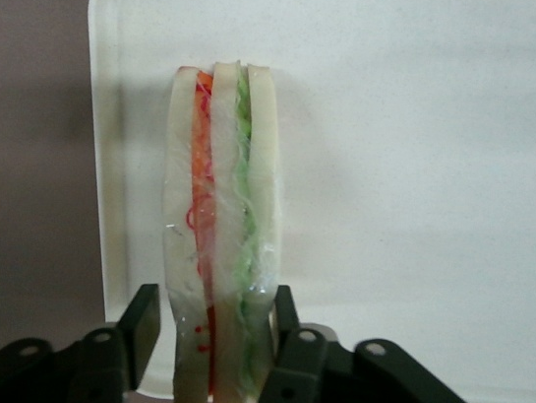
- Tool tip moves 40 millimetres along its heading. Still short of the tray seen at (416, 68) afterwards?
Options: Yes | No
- Yes
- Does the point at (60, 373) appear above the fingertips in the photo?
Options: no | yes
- no
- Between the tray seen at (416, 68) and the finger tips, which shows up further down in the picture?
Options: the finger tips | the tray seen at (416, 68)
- the finger tips
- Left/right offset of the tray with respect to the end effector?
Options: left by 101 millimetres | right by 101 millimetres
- right by 101 millimetres
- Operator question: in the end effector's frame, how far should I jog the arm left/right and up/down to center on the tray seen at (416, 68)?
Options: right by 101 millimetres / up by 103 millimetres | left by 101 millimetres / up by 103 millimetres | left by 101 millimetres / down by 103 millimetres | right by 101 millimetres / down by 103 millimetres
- right by 101 millimetres / up by 103 millimetres
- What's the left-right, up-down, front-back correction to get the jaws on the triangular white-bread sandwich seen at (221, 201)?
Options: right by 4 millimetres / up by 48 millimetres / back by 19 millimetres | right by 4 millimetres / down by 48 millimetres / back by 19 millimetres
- right by 4 millimetres / up by 48 millimetres / back by 19 millimetres
